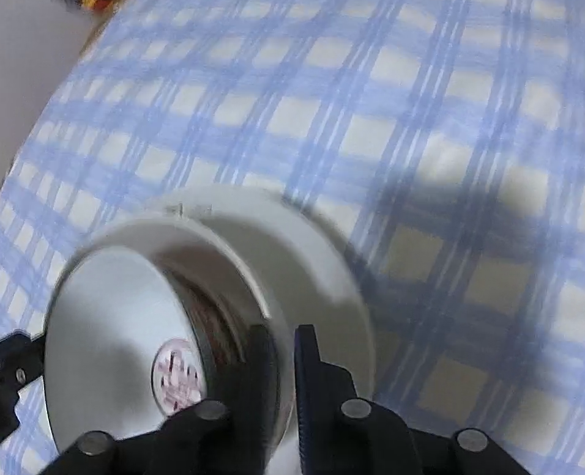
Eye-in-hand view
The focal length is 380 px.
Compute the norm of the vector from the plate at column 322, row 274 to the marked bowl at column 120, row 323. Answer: 9.8 cm
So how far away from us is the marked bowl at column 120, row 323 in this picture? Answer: 16.2 cm
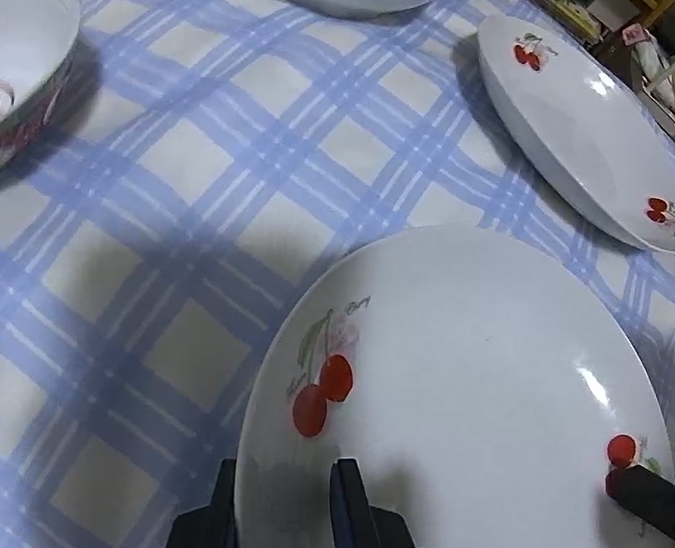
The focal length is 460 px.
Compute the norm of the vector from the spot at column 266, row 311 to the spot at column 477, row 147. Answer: 14.3 cm
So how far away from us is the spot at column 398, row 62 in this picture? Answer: 23.6 cm
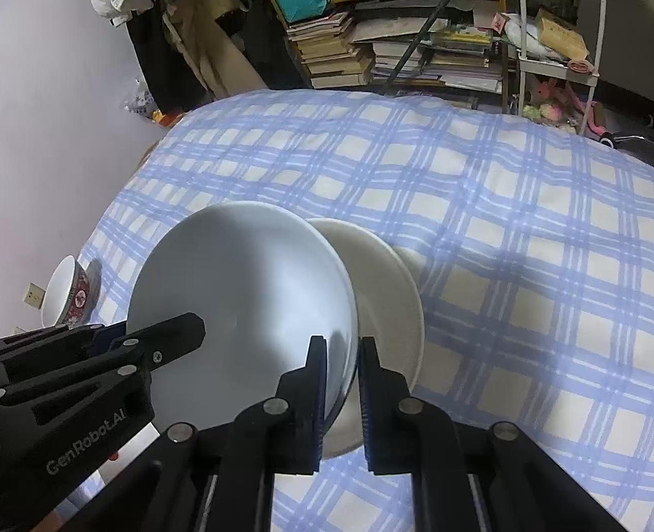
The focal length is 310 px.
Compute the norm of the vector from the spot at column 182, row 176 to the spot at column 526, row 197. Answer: 41.2 cm
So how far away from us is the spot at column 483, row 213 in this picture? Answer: 21.8 cm
